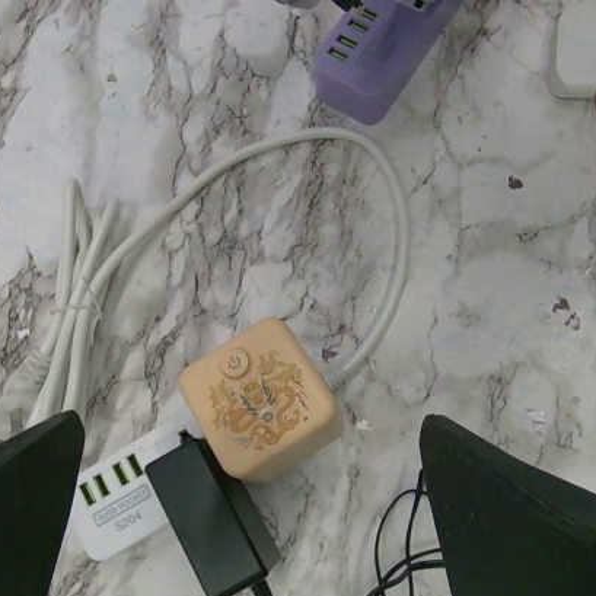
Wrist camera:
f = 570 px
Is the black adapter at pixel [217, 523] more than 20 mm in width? yes
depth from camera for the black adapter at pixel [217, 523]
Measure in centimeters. roughly 25.8 cm
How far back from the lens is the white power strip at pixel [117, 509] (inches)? roughly 12.2 in
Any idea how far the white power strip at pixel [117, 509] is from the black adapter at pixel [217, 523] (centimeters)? roughly 8.0 cm
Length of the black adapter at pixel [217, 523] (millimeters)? roughly 70 mm
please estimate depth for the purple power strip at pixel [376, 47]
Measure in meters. roughly 0.336 m
